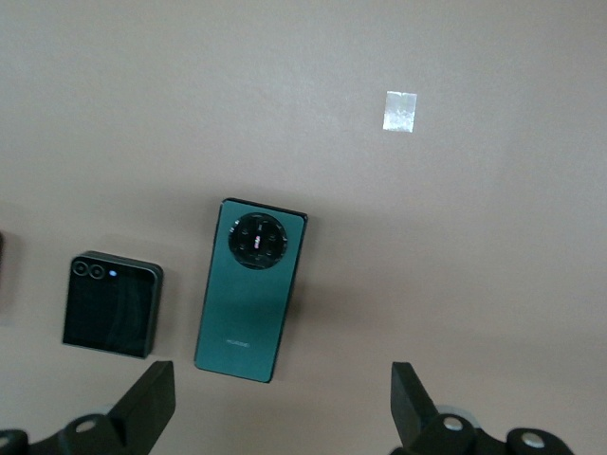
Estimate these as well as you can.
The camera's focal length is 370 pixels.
### Suppose wrapping paper unrolled sideways across the frame reached the green phone @ x=258, y=236 first and the black phone @ x=115, y=289 second. Which edge, right or left, did it start at? Format: JSON
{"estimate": "right"}

### Which side, left or right, should the arm veer to deliberately nudge the black phone @ x=115, y=289? Format: JSON
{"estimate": "left"}

